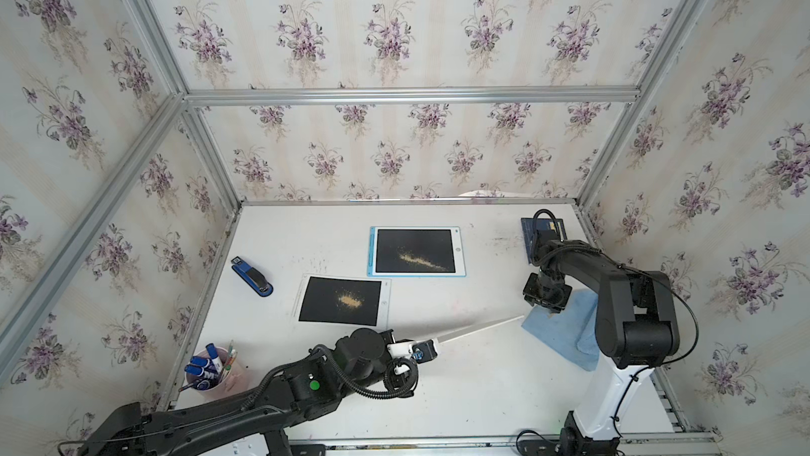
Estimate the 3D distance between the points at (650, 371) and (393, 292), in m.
0.610
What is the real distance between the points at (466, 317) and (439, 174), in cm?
48.5
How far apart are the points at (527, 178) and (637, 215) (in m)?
0.345
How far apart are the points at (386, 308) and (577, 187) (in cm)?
79.0
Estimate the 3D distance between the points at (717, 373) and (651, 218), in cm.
39.4
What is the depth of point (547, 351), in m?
0.916
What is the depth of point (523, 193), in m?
1.277
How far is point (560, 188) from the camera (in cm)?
126.3
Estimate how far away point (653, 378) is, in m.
0.885
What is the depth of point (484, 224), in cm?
118.1
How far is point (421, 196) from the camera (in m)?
1.271
